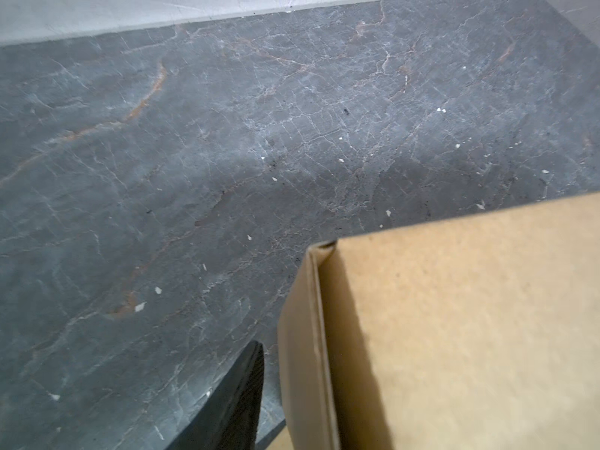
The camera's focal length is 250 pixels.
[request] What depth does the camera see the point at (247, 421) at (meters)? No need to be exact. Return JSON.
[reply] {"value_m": 0.08}
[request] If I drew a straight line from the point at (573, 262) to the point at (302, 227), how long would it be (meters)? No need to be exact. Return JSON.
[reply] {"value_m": 0.18}
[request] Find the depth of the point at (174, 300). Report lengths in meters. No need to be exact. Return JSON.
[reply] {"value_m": 0.19}
